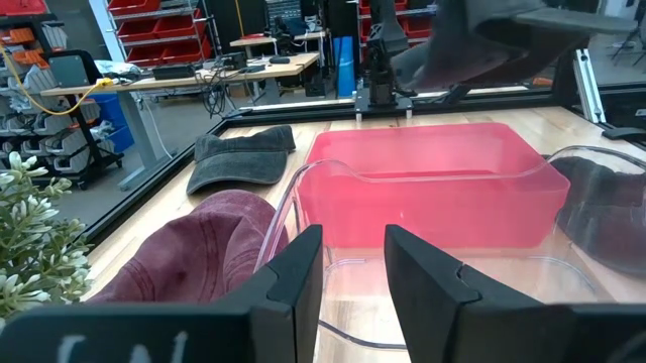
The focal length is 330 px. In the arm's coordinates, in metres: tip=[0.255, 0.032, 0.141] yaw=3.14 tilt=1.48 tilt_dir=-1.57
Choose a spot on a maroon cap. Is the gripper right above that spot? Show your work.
Maroon cap: at (192, 263)
Where the gripper would land: below the image
Error right in the image ≈ -0.145 m
Error up in the image ≈ 0.152 m
Image right, in the arm's axes = (cos(yaw), sin(yaw)) = (cos(3.14), sin(3.14)) = (-1.000, 0.002)
Image up, in the arm's axes = (-sin(yaw), cos(yaw)) = (-0.002, -1.000)
Move = error right × image right + error up × image up = -0.145 × (-1.000, 0.002) + 0.152 × (-0.002, -1.000) = (0.145, -0.152) m
New position = tip + move = (0.255, 0.032) + (0.145, -0.152) = (0.400, -0.120) m
Length of the move = √(0.145² + (-0.152)²) = 0.210 m
Lined up (within 0.02 m)? 0.210 ≥ 0.02, so no
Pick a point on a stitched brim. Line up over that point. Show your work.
Stitched brim: at (254, 166)
Where the gripper would land: below the image
Error right in the image ≈ -0.129 m
Error up in the image ≈ 0.373 m
Image right, in the arm's axes = (cos(yaw), sin(yaw)) = (cos(3.14), sin(3.14)) = (-1.000, 0.002)
Image up, in the arm's axes = (-sin(yaw), cos(yaw)) = (-0.002, -1.000)
Move = error right × image right + error up × image up = -0.129 × (-1.000, 0.002) + 0.373 × (-0.002, -1.000) = (0.128, -0.373) m
New position = tip + move = (0.255, 0.032) + (0.128, -0.373) = (0.383, -0.341) m
Length of the move = √(0.128² + (-0.373)²) = 0.394 m
Lined up before the move (within 0.02 m)? 0.394 ≥ 0.02, so no
